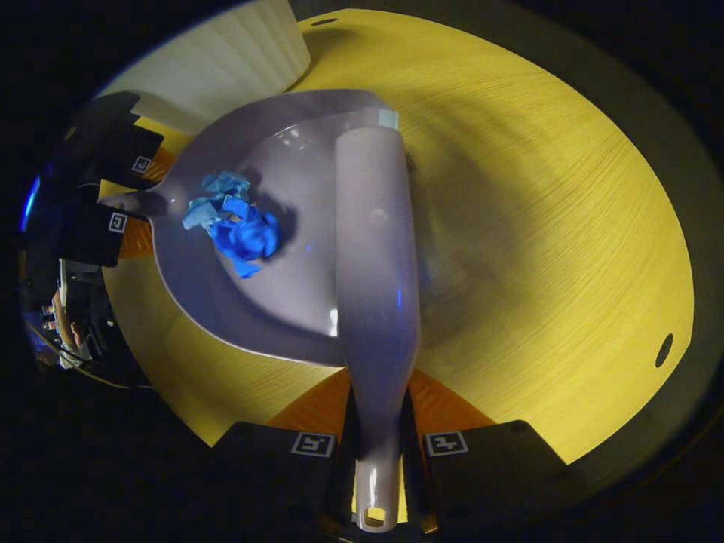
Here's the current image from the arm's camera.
Looking at this photo, would you say the surface at (x=229, y=268) is nearer to the camera than the surface at (x=458, y=437)? True or false?
Answer:
false
how about the dustpan at (x=296, y=294), is it farther than 80 millimeters from the camera
True or false?
Answer:
true
Can you tell how far the surface at (x=285, y=209) is from the camera, in millimetres?
Answer:
153
depth of the surface at (x=296, y=439)
I need it in millimetres.
Answer:
61
Please tell me the depth of the surface at (x=305, y=192) as seen from the camera. I need it in millimetres.
Answer:
151
Quick one: depth of the surface at (x=287, y=276), in millimetres?
Answer:
156
depth from camera for the surface at (x=291, y=409)
I need it in millimetres.
Answer:
88
